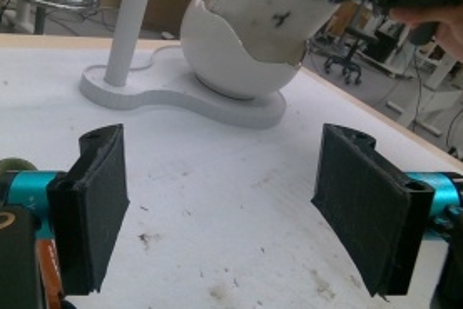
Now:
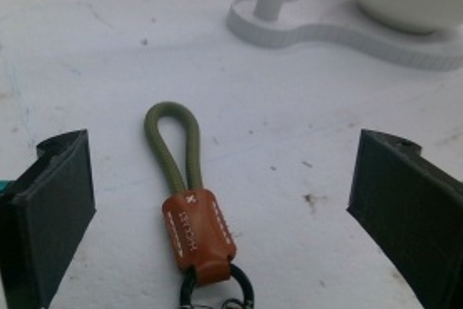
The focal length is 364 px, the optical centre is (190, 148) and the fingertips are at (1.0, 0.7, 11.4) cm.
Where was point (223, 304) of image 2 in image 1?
out of view
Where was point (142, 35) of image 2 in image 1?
out of view
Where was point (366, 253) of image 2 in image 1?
[191, 278]
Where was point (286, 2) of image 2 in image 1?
[134, 71]
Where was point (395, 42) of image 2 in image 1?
[223, 106]
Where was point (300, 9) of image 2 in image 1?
[146, 77]
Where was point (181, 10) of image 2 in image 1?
[35, 74]
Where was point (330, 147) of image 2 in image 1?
[165, 193]
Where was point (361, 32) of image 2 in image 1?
[197, 97]
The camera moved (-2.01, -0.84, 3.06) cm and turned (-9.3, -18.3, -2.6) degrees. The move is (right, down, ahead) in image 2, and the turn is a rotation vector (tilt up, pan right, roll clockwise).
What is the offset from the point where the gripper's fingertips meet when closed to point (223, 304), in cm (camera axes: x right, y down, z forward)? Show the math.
In image 1: out of view, so can't triangulate
Depth by eye ≈ 13.3 cm
Right of the camera = (x - centre x) × depth / focal length = (223 - 190) × 13.3 / 364 = 1.2 cm
Down from the camera = (y - centre y) × depth / focal length = (304 - 148) × 13.3 / 364 = 5.7 cm
From the fingertips = (right, down, depth) - fingertips = (1.2, 5.7, 13.3) - (1.0, 0.7, 11.4) = (0.2, 5.0, 1.9) cm
Between the fingers? no
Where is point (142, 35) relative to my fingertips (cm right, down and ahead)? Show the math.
In image 1: out of view, so can't triangulate
Depth by eye ≈ 26.1 cm
Right of the camera = (x - centre x) × depth / focal length = (142 - 190) × 26.1 / 364 = -3.4 cm
Down from the camera = (y - centre y) × depth / focal length = (35 - 148) × 26.1 / 364 = -8.1 cm
From the fingertips = (right, down, depth) - fingertips = (-3.4, -8.1, 26.1) - (1.0, 0.7, 11.4) = (-4.4, -8.8, 14.7) cm
Between the fingers? no
